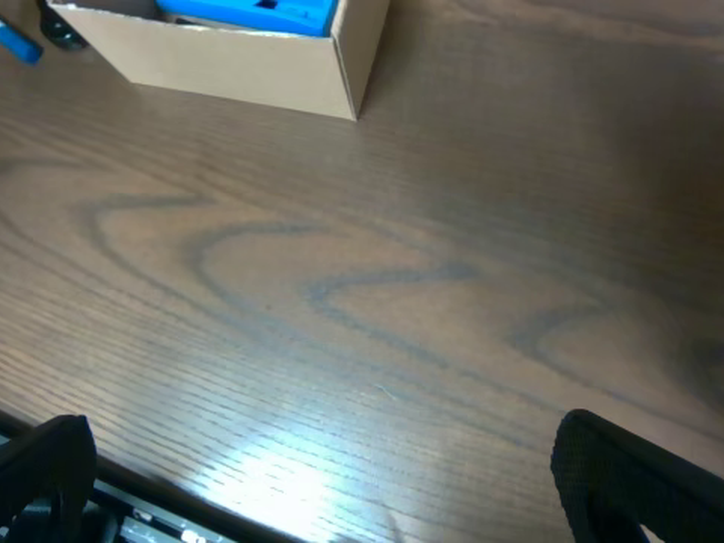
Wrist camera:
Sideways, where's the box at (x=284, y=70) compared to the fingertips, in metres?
Left by 0.023 m
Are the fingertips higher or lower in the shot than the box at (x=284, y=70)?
Lower
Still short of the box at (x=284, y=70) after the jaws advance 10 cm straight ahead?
Yes
